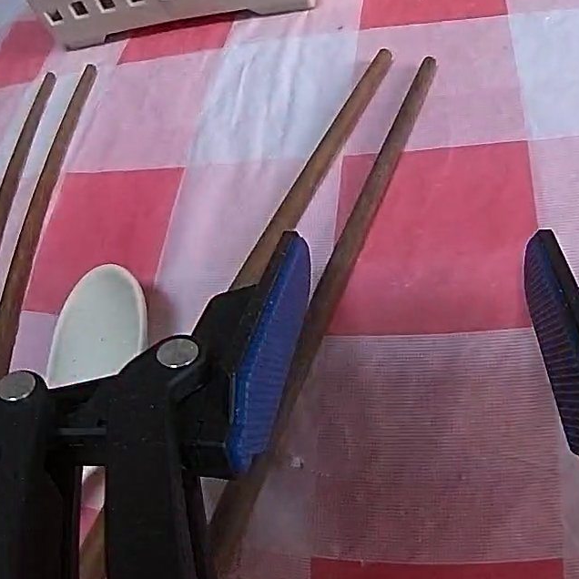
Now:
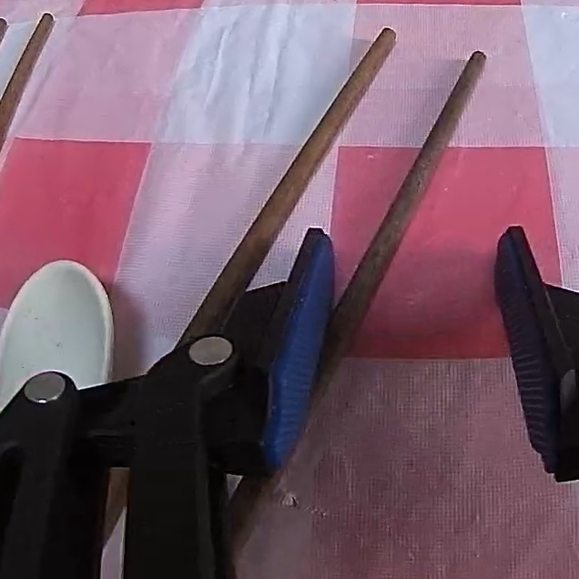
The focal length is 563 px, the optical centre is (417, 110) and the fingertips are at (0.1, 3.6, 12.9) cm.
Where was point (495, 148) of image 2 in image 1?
[481, 146]
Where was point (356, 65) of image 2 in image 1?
[356, 84]
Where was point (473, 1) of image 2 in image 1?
[464, 16]
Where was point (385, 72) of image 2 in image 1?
[383, 88]
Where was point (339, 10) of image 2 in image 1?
[342, 37]
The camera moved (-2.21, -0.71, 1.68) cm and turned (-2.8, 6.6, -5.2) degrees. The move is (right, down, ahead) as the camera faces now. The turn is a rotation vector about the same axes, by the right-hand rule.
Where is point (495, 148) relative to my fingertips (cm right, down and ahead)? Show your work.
In image 1: (481, 146)
Lens distortion: small
With the camera's turn undone = (481, 146) rotated by (2.8, -6.6, 5.2) degrees = (414, 121)
Shift in x = 414 − 495 = -81 px
Pixels from centre = 414 − 417 = -3 px
Depth = (focal length × move right − pixels from centre × move ahead) ÷ shift = (563 × (-2.21) − (-3) × 1.68) ÷ (-81) = (-1244.23 − (-5.04)) ÷ (-81) = -1239.19 ÷ (-81) = 15.3 cm
Right of the camera = (x − centre x) × depth ÷ focal length = (495 − 417) × 15.3 ÷ 563 = 2.1 cm
Down from the camera = (y − centre y) × depth ÷ focal length = (148 − 110) × 15.3 ÷ 563 = 1.0 cm
From the fingertips = (right, down, depth) − fingertips = (2.1, 1.0, 15.3) − (0.1, 3.6, 12.9) = (2.0, -2.6, 2.4) cm
Would closing now pinch that exact spot? no
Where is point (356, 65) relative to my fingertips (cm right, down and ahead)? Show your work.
In image 1: (356, 84)
Lens distortion: small
With the camera's turn undone = (356, 84) rotated by (2.8, -6.6, 5.2) degrees = (293, 47)
Shift in x = 293 − 356 = -63 px
Pixels from centre = 293 − 417 = -124 px
Depth = (focal length × move right − pixels from centre × move ahead) ÷ shift = (563 × (-2.21) − (-124) × 1.68) ÷ (-63) = (-1244.23 − (-208.32)) ÷ (-63) = -1035.91 ÷ (-63) = 16.4 cm
Right of the camera = (x − centre x) × depth ÷ focal length = (356 − 417) × 16.4 ÷ 563 = -1.8 cm
Down from the camera = (y − centre y) × depth ÷ focal length = (65 − 110) × 16.4 ÷ 563 = -1.3 cm
From the fingertips = (right, down, depth) − fingertips = (-1.8, -1.3, 16.4) − (0.1, 3.6, 12.9) = (-1.9, -4.9, 3.5) cm
Would closing now pinch that exact spot? no
